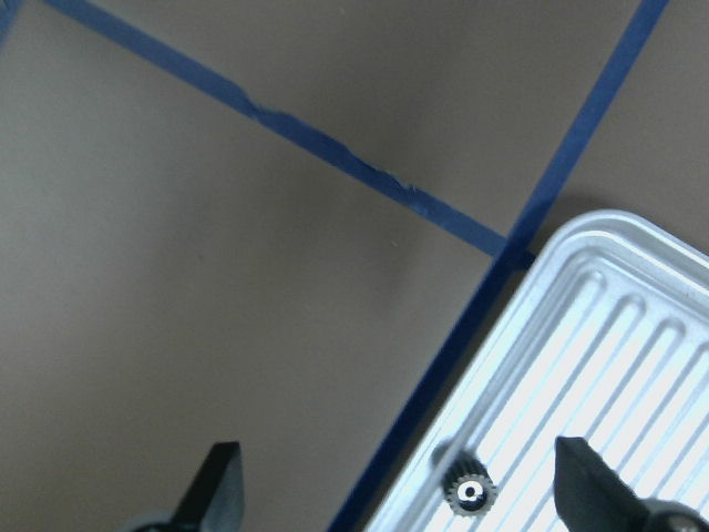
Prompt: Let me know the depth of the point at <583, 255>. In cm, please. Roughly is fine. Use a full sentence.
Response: Looking through the camera, the point at <583, 255> is about 22 centimetres away.

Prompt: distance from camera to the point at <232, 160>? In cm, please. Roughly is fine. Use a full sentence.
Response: From where the picture was taken, the point at <232, 160> is about 22 centimetres away.

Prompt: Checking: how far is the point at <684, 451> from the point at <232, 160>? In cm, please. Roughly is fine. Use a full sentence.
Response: Taking depth into account, the point at <684, 451> and the point at <232, 160> are 24 centimetres apart.

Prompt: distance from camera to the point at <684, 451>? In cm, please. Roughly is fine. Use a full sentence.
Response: The point at <684, 451> is at a depth of 23 centimetres.

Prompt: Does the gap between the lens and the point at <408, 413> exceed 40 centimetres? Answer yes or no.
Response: no

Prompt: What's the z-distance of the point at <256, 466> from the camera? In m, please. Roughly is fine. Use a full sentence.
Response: Measured from the camera, the point at <256, 466> is 0.23 metres away.

